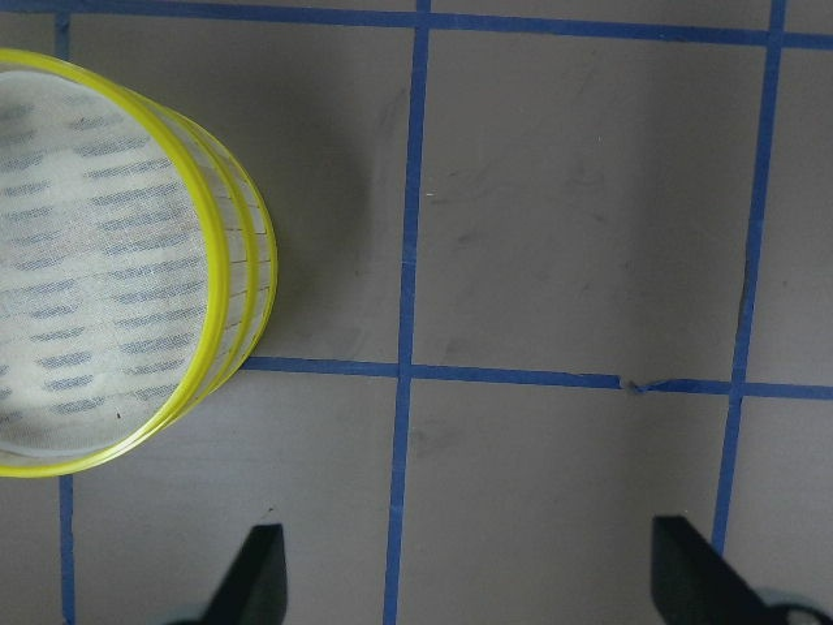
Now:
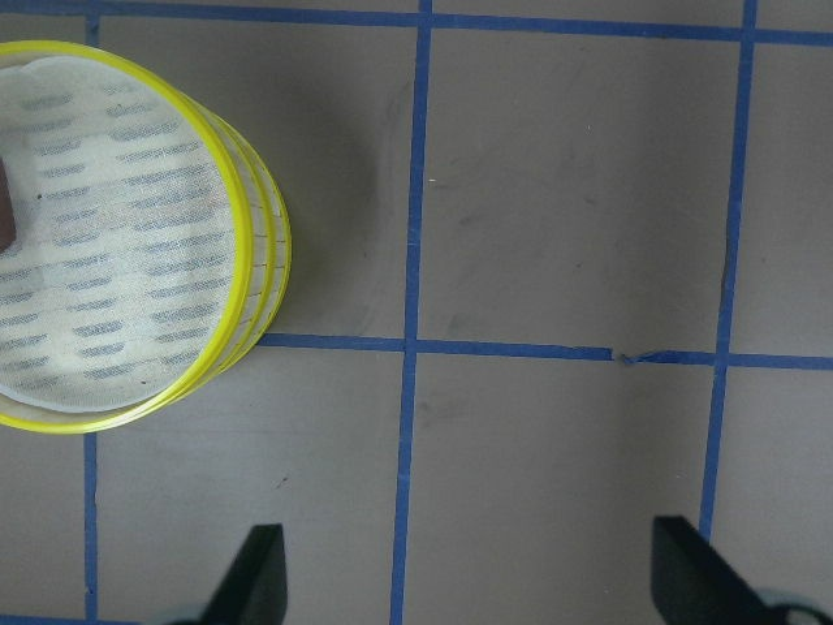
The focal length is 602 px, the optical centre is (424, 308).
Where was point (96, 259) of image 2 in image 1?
[61, 285]
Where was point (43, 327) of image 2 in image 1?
[4, 358]
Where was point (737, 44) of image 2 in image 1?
[763, 49]
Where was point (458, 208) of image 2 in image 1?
[457, 225]
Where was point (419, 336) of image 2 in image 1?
[414, 361]
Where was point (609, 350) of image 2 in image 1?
[617, 378]
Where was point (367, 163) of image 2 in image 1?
[359, 175]
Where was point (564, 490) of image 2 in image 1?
[566, 524]
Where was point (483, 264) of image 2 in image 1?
[483, 285]
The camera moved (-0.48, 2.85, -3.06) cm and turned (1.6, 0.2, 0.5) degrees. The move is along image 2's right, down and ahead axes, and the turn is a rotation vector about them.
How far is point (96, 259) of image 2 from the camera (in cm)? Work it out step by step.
Same point in image 1: (61, 285)
Lens distortion: small
Corrected for the turn = (61, 285) rotated by (-1.6, -0.2, -0.5) degrees = (58, 305)
Shift in y = 305 − 259 = 46 px
Pixels from centre = 305 − 308 = -3 px
Depth = (focal length × move down − pixels from centre × move ahead) / shift = (602 × 2.85 − (-3) × (-3.06)) / 46 = (1715.7 − 9.18) / 46 = 1706.52 / 46 = 37.1 cm
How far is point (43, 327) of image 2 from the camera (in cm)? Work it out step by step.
Same point in image 1: (4, 358)
Lens distortion: small
Corrected for the turn = (4, 358) rotated by (-1.6, -0.2, -0.5) degrees = (0, 379)
Shift in y = 379 − 327 = 52 px
Pixels from centre = 379 − 308 = 71 px
Depth = (focal length × move down − pixels from centre × move ahead) / shift = (602 × 2.85 − 71 × (-3.06)) / 52 = (1715.7 − (-217.26)) / 52 = 1932.96 / 52 = 37.2 cm
